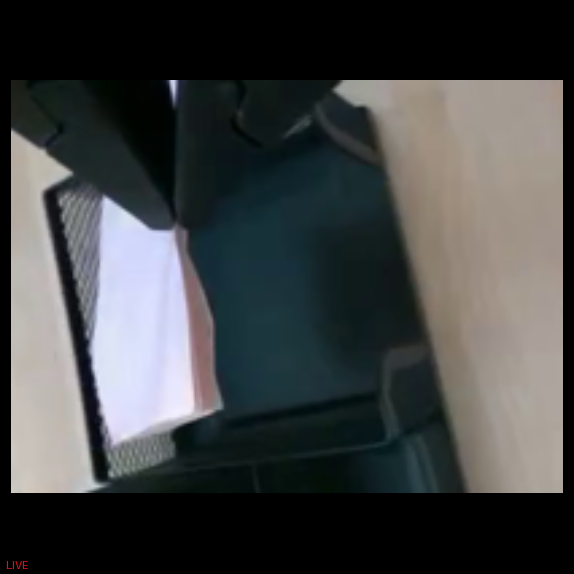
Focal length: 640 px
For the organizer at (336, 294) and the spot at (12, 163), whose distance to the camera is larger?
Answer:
the spot at (12, 163)
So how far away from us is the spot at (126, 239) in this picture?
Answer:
roughly 0.135 metres
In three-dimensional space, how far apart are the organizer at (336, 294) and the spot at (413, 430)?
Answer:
roughly 0.060 metres
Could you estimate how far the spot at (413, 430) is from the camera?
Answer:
roughly 0.171 metres
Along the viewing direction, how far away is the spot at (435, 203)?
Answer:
roughly 0.205 metres
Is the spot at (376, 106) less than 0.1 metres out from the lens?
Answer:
no
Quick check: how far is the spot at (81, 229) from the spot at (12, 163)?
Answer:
roughly 0.111 metres
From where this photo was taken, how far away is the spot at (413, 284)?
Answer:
roughly 0.205 metres
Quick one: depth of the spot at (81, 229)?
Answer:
roughly 0.218 metres
